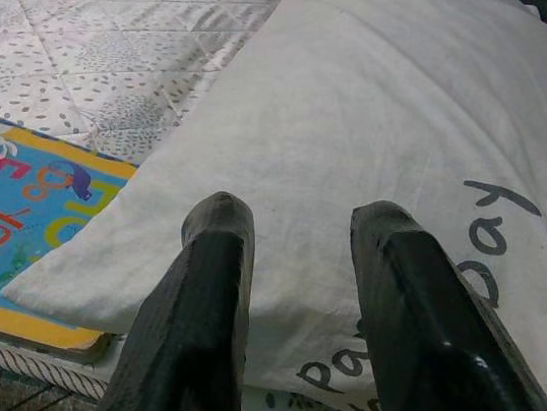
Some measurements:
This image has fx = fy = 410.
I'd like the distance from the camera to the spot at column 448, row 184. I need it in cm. 19.9 cm
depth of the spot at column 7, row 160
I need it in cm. 33.3 cm
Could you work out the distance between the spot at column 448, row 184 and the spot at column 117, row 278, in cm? 16.8 cm
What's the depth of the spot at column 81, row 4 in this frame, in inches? 22.4 in
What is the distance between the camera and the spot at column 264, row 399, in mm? 253 mm
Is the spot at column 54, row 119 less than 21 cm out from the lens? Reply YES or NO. NO
